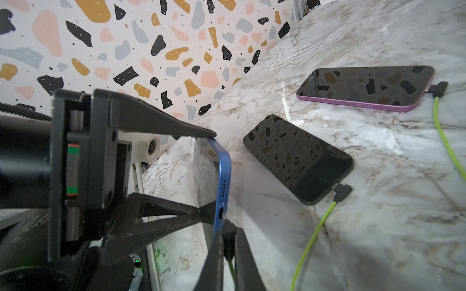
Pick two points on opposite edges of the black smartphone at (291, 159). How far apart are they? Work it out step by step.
Actual span ≈ 7.0 cm
Edges: (275, 176), (314, 136)
Span in the image = √((314 − 275)² + (176 − 136)²) = 56 px
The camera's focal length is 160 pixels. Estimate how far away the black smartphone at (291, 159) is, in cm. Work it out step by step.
Depth = focal length × actual span ÷ span in the image = 160 × 7.0 ÷ 56 = 20.0 cm
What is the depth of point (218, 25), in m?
0.474
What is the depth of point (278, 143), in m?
0.236
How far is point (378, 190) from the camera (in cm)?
15.1
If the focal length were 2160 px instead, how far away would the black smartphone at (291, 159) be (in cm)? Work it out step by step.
Depth = focal length × actual span ÷ span in the image = 2160 × 7.0 ÷ 56 = 270.0 cm
